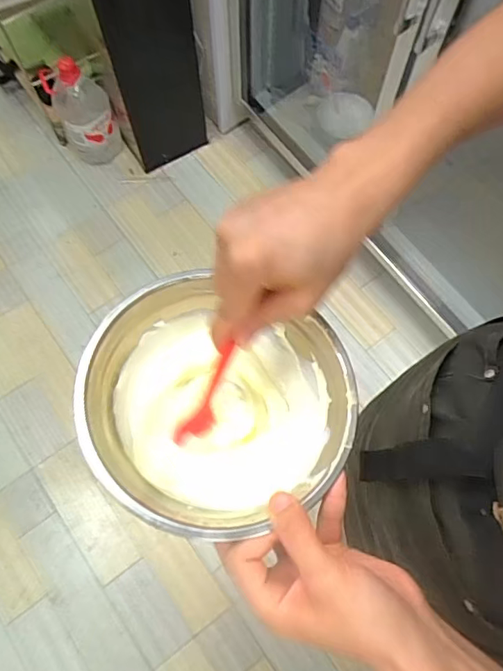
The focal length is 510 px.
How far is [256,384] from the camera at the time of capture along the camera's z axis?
42.5cm

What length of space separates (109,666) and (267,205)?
1.275 m

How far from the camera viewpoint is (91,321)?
1490 millimetres

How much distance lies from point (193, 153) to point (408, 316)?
874 millimetres

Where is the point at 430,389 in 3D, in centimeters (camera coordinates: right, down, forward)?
(16.4, 4.9, 46.9)

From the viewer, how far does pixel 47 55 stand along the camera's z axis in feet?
5.855

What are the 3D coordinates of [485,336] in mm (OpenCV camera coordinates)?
(212, 1, 461)

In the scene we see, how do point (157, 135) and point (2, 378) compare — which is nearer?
point (2, 378)

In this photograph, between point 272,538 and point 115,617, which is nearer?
point 272,538

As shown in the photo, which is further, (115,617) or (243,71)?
(243,71)

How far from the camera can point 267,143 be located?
1.643m

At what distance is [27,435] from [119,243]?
2.017 ft

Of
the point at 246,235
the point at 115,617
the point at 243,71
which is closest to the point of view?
the point at 246,235

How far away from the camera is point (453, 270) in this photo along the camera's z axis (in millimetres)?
1660

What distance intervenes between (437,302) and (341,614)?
48.06 inches

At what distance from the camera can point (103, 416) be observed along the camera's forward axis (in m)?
0.360

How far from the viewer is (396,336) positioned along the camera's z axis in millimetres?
1451

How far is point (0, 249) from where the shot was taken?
1.571 metres

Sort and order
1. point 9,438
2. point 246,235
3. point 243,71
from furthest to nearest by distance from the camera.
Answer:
point 243,71 > point 9,438 > point 246,235

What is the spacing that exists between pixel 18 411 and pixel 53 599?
1.602 feet

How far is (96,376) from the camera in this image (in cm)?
35.7

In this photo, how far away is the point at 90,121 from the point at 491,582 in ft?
5.269

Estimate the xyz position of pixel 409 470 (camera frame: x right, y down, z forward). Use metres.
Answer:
(0.139, 0.119, 0.450)
